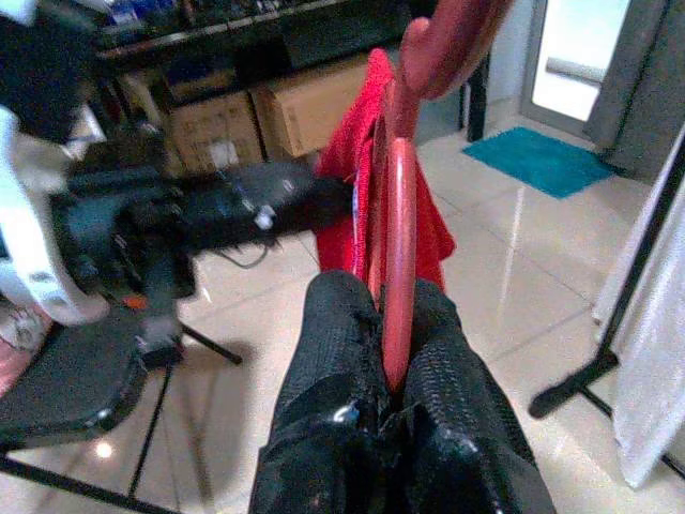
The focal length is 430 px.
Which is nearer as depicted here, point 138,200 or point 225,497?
point 138,200

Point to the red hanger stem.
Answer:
(397, 246)

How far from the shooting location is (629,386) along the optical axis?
80.5cm

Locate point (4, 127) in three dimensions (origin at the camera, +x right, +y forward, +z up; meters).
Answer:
(-0.092, 0.117, 0.034)

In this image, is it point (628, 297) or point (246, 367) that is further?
point (246, 367)

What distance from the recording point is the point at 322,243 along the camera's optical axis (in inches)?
7.69

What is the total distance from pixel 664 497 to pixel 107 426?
950 millimetres

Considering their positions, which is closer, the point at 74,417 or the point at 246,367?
the point at 74,417

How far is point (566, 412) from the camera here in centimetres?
89.4

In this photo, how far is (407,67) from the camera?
62mm

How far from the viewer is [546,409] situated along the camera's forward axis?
0.886 m

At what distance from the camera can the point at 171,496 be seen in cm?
91.2

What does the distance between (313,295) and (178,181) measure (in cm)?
9.8

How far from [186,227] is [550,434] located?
936 millimetres

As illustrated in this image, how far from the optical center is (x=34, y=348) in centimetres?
78.2

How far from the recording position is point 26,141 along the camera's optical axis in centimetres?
12.3

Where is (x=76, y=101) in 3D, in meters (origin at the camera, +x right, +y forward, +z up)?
(-0.078, 0.126, 0.045)

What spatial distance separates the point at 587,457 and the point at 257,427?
681mm
